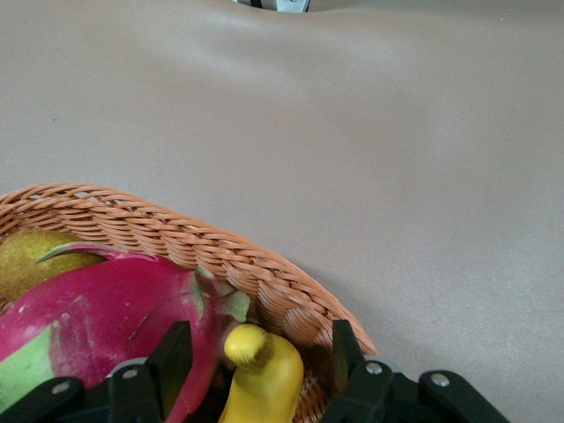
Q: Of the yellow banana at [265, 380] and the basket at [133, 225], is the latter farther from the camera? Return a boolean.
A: true
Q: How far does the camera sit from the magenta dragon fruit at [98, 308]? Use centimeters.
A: 15 cm
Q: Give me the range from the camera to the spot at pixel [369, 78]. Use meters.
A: 0.28 m
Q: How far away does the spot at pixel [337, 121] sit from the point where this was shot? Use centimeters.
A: 27 cm
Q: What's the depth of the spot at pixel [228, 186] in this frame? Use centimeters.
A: 27 cm
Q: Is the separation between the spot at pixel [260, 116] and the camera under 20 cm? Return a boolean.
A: false
